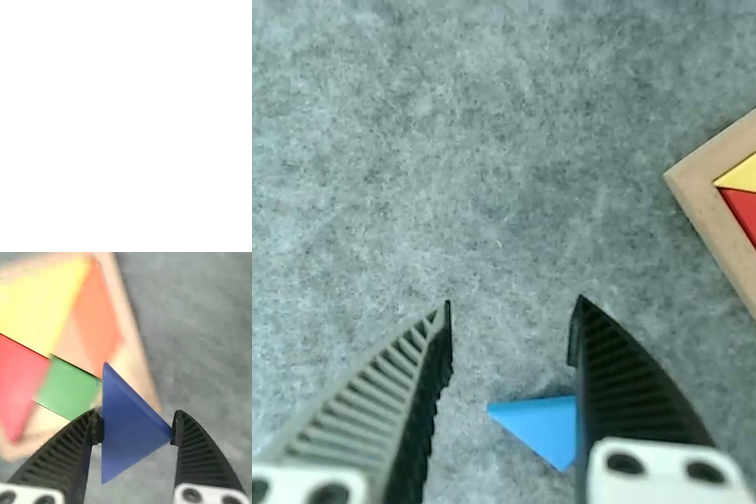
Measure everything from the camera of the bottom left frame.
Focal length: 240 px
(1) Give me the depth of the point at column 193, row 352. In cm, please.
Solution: 17.0 centimeters
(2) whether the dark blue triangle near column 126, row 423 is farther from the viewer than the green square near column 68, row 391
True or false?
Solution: false
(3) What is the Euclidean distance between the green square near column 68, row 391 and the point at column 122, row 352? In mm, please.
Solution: 47 millimeters
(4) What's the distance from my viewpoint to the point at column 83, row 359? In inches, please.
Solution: 6.4 inches
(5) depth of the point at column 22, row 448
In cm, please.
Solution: 17.5 centimeters
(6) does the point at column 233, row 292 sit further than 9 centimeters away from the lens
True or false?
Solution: true
